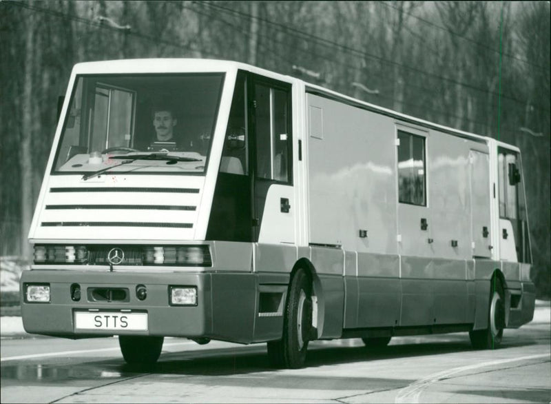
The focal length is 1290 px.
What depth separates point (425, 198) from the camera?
16891mm

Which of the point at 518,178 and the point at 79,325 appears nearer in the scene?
the point at 79,325

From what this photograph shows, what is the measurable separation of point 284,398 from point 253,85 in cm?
351

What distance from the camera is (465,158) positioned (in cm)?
1845

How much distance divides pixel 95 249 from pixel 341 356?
5.29 m

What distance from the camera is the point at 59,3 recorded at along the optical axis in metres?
33.0

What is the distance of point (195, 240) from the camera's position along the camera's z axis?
1141cm

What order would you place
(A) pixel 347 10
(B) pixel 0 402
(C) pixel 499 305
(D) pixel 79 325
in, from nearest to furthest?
(B) pixel 0 402
(D) pixel 79 325
(C) pixel 499 305
(A) pixel 347 10

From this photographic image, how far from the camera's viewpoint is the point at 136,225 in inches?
457

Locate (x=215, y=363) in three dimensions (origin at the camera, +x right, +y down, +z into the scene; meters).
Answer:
(-0.66, 1.77, 14.19)

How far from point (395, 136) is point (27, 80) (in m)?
24.9

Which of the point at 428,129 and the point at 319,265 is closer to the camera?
the point at 319,265

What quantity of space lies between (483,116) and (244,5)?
1314 cm

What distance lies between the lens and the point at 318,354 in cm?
1633

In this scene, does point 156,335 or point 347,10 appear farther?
point 347,10

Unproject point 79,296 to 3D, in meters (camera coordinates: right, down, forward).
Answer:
(-1.76, 0.85, 11.64)

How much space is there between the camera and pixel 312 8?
54906 mm

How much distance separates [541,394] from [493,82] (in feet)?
162

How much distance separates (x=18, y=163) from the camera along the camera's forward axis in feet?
140

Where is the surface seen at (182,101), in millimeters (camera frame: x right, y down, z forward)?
(-888, -954, 12312)

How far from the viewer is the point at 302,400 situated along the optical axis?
33.1 feet

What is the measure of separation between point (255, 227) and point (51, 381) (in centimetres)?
239

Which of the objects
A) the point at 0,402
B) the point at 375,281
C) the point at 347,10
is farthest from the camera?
the point at 347,10
